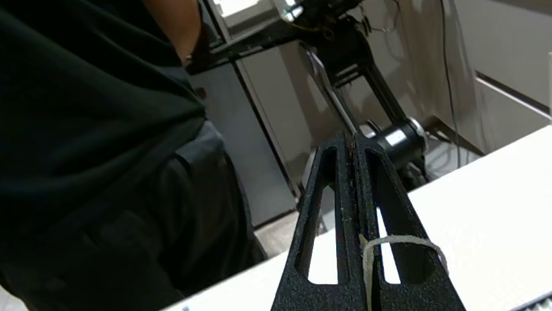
**Question:** The point at <431, 21> and the point at <278, 98>: which one is nearer to the camera?
**Answer:** The point at <431, 21>.

**Question:** From the camera's viewpoint, is the point at <542, 113> closer in than the point at <436, 100>? (Y/N)
**Answer:** Y.

**Question:** Is the camera more than 3 ft away from the point at <484, 135>? (Y/N)
**Answer:** Y.

**Question:** If I'm looking through this camera, how far away is the point at <501, 210>?
**Answer:** 1.3 ft.

**Question:** How far is the point at <484, 135> away from the point at <505, 21>?
**Answer:** 1.6 ft.

**Question:** Please report the distance between the lens and the point at <505, 21>.
**Answer:** 3.6 ft.

**Question:** Determine the distance from the point at <501, 210> to the point at <278, 98>.
**Answer:** 4.5 ft.

